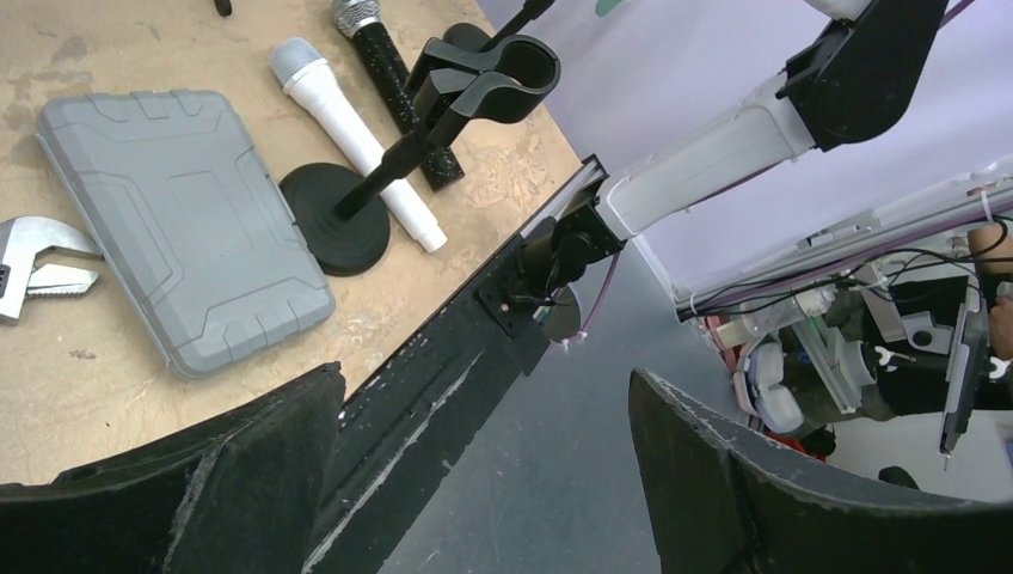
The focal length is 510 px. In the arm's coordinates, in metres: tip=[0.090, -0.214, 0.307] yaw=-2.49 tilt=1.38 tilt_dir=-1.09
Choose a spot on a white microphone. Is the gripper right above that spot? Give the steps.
White microphone: pixel (300, 66)
Going straight down, the gripper lands at: (213, 474)
Gap right in the image ≈ -0.025 m, after correcting for the viewing angle (in raw pixels, the point is right of the landing spot)
Gap up in the image ≈ 0.335 m
Image right, in the arm's axes = (cos(yaw), sin(yaw)) = (cos(-2.49), sin(-2.49)) = (-0.795, -0.606)
Image up, in the arm's axes = (-sin(yaw), cos(yaw)) = (0.606, -0.795)
Move = gap right · image right + gap up · image up = -0.025 · (-0.795, -0.606) + 0.335 · (0.606, -0.795) = (0.223, -0.251) m
Goal = tip + move = (0.090, -0.214) + (0.223, -0.251) = (0.313, -0.465) m
Length of the move = √(0.223² + (-0.251)²) = 0.336 m
Lined up (within 0.02 m)? 0.336 ≥ 0.02, so no
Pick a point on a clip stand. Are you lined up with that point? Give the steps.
Clip stand: pixel (490, 84)
Going straight down, the gripper lands at: (213, 474)
Gap right in the image ≈ 0.044 m
Gap up in the image ≈ 0.204 m
Image right, in the arm's axes = (cos(yaw), sin(yaw)) = (cos(-2.49), sin(-2.49)) = (-0.795, -0.606)
Image up, in the arm's axes = (-sin(yaw), cos(yaw)) = (0.606, -0.795)
Move = gap right · image right + gap up · image up = 0.044 · (-0.795, -0.606) + 0.204 · (0.606, -0.795) = (0.089, -0.189) m
Goal = tip + move = (0.090, -0.214) + (0.089, -0.189) = (0.179, -0.403) m
Length of the move = √(0.089² + (-0.189)²) = 0.209 m
Lined up (within 0.02 m)? 0.209 ≥ 0.02, so no
